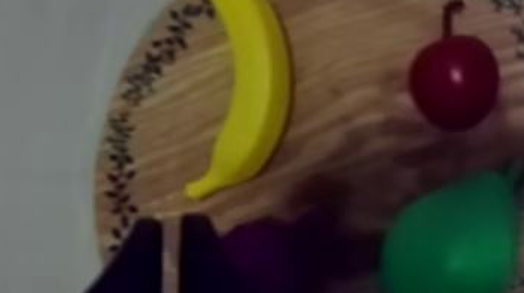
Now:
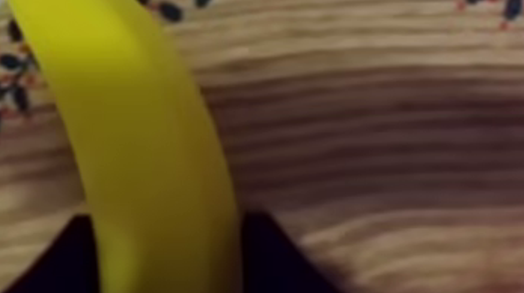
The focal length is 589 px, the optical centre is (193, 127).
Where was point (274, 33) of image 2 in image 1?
out of view
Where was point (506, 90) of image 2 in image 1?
out of view
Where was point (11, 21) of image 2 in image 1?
[171, 11]
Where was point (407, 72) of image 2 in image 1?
out of view
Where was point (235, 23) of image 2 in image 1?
out of view
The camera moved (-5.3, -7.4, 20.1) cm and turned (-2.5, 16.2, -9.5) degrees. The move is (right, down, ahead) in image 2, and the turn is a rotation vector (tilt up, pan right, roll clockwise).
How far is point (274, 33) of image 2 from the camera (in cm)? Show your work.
Same point in image 1: out of view, so can't triangulate
Depth: about 15.5 cm
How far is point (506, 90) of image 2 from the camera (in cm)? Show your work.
Same point in image 1: out of view, so can't triangulate
Depth: about 13.9 cm
